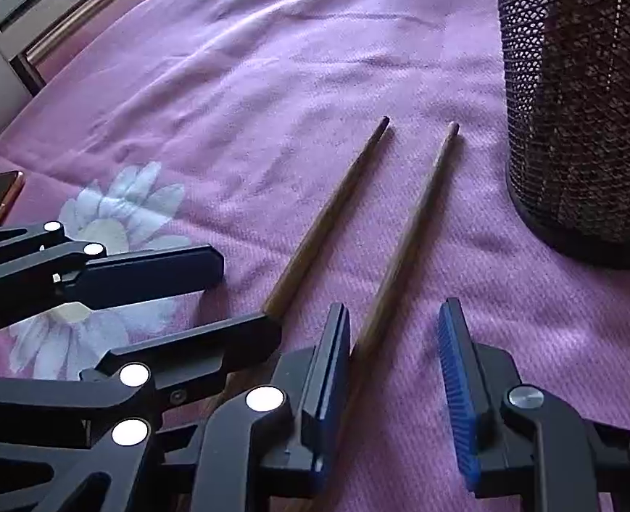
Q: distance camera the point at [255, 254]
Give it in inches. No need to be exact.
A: Approx. 7 inches.
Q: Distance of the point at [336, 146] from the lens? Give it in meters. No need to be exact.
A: Approx. 0.19 meters.
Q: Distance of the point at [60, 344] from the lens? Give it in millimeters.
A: Approx. 182 millimeters.
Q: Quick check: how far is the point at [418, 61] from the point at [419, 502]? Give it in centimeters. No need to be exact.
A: Approx. 19 centimeters.
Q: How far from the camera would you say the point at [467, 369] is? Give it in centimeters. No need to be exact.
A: Approx. 9 centimeters.
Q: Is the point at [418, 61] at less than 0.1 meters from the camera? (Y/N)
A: N.
